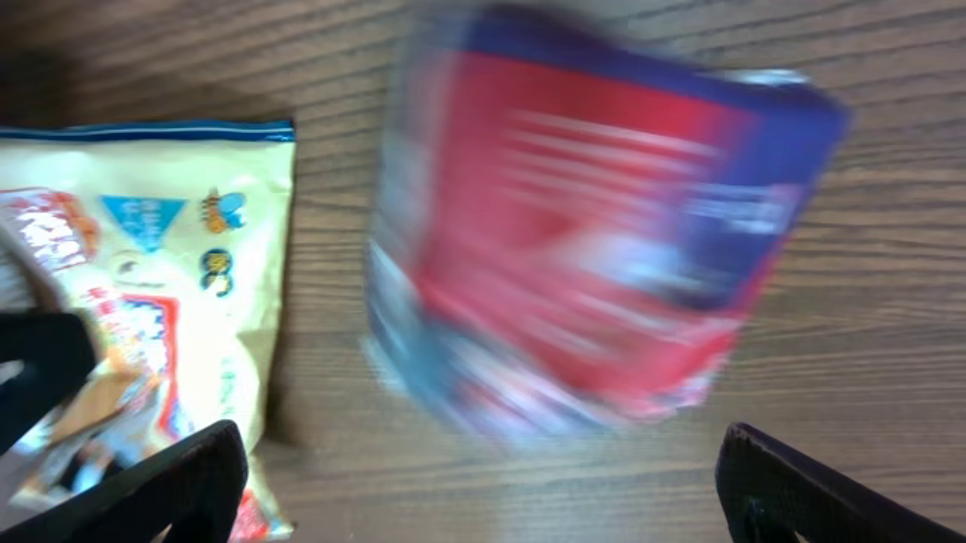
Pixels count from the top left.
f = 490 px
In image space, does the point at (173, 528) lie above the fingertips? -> no
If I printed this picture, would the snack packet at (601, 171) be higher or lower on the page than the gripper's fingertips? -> higher
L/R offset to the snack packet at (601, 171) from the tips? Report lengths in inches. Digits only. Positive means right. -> 1.8
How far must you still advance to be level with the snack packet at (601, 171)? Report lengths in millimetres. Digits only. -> 108
